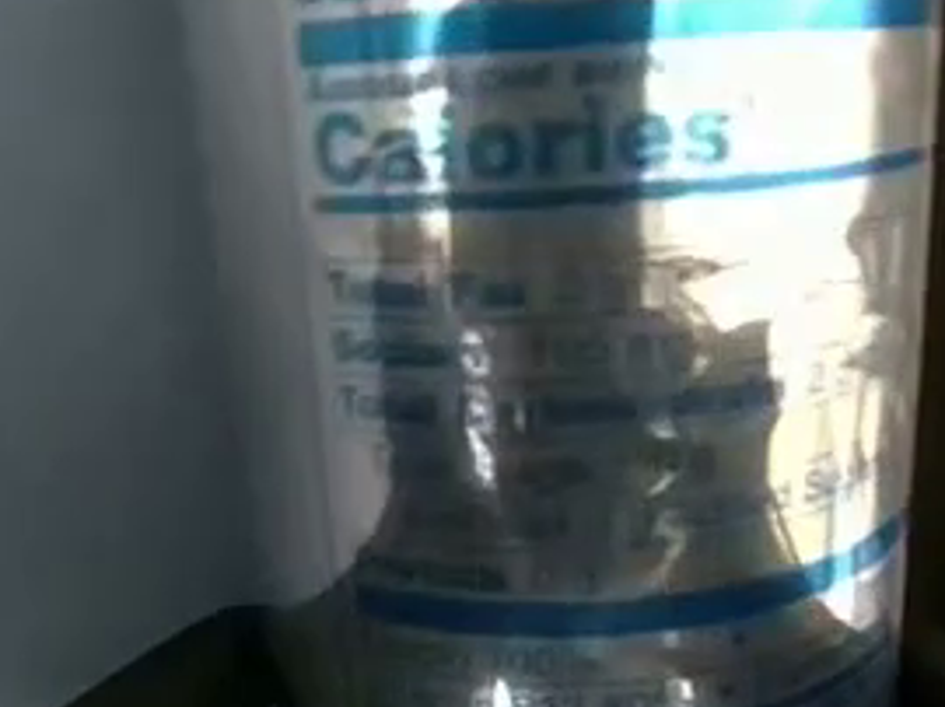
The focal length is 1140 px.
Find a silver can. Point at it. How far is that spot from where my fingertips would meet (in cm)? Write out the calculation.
Where the fingertips would meet: at (564, 659), depth ~ 10.9 cm
Silver can: at (600, 362), depth ~ 7.0 cm
Ahead = object depth - fingertip depth = 7.0 - 10.9 = -3.9 cm
Right of the fingertips ~ -0.2 cm
Down from the fingertips ~ -2.5 cm
Straight-line distance = sqrt(ahead**2 + right**2 + down**2) = sqrt((-3.9)**2 + (-0.2)**2 + (-2.5)**2) = 4.6 cm
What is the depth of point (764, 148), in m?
0.068
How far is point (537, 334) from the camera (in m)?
0.069
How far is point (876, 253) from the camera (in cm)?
7.5
